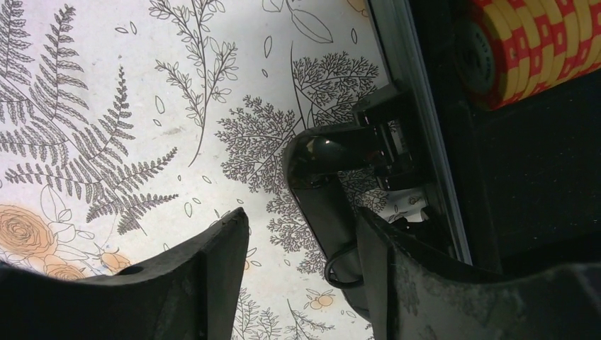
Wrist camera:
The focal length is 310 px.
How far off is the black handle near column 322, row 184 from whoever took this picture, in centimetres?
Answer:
Approximately 13.5 cm.
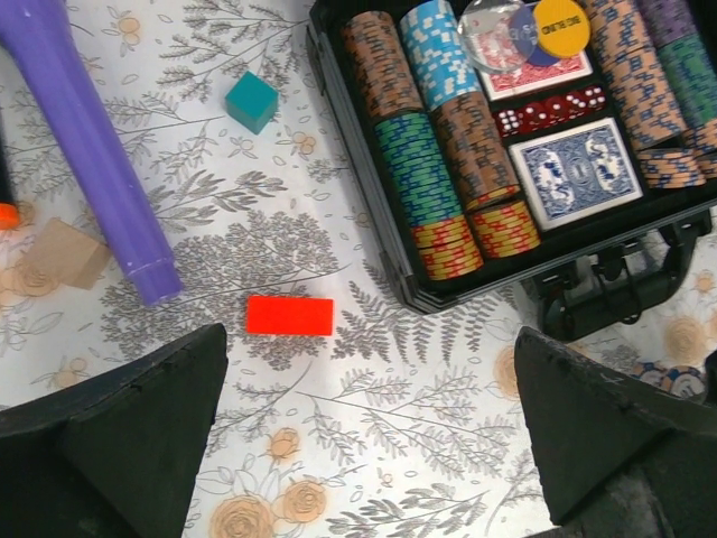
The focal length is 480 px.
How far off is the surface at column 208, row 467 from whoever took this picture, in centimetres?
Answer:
Approximately 30.3 cm.
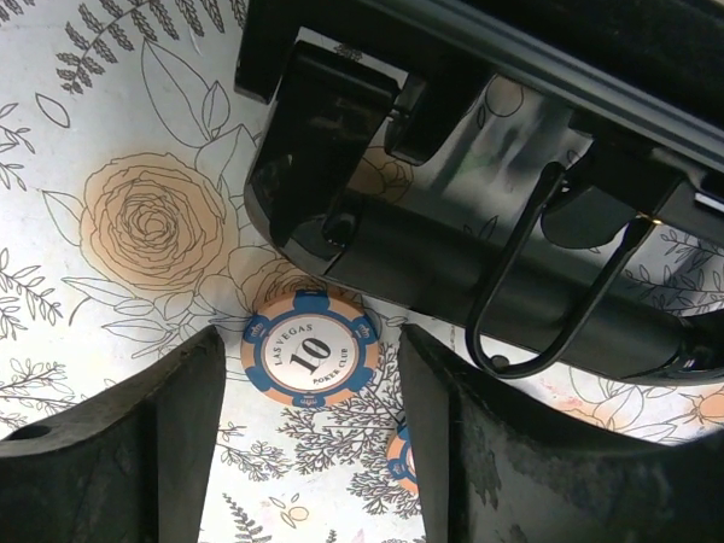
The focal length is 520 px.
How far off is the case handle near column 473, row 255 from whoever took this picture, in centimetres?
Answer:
Approximately 11.9 cm.
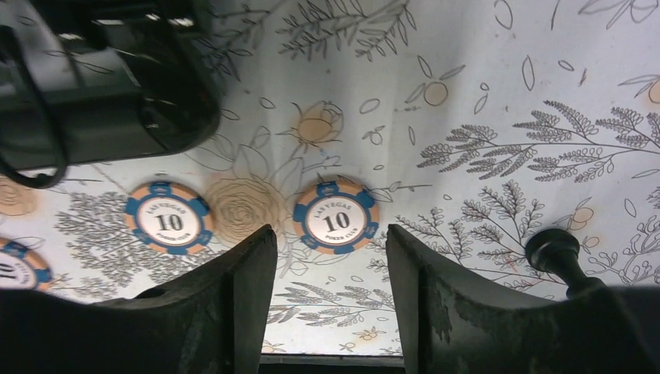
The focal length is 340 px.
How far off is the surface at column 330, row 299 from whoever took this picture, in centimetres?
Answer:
Approximately 18.7 cm.
